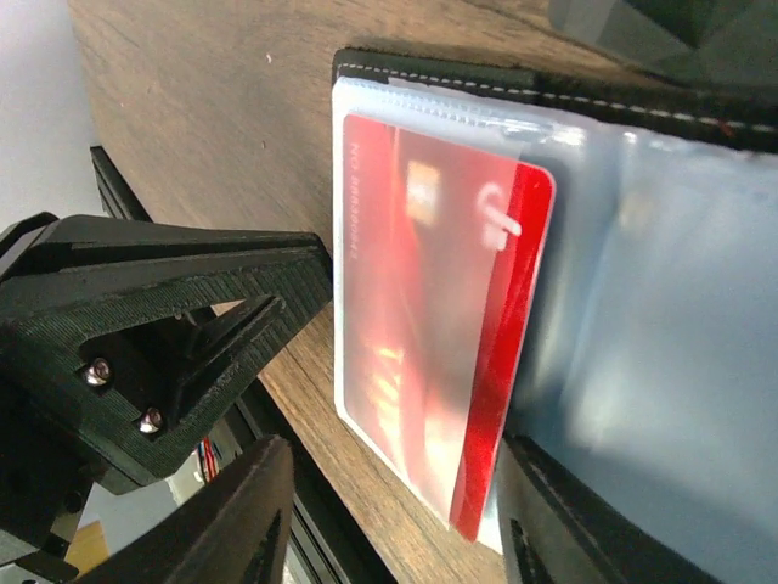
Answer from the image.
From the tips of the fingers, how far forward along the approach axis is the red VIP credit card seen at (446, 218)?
Approximately 12 millimeters
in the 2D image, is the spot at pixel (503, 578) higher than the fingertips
No
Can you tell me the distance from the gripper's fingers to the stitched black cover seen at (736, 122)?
Approximately 78 millimeters
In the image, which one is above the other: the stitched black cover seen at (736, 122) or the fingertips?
The stitched black cover seen at (736, 122)
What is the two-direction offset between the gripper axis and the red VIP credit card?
Right 9 millimeters, up 47 millimeters
